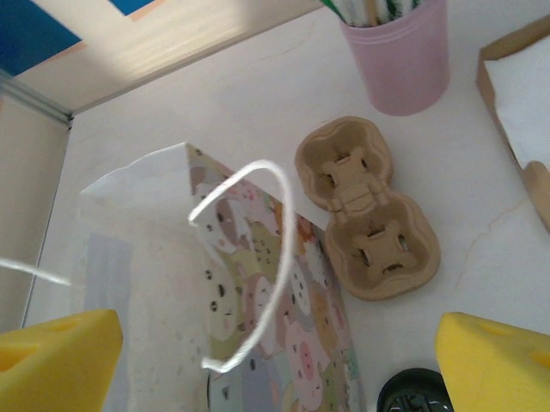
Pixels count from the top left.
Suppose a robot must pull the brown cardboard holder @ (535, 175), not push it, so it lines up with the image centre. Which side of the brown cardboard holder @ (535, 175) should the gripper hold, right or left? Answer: left
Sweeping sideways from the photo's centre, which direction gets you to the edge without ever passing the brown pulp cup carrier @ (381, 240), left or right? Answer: left
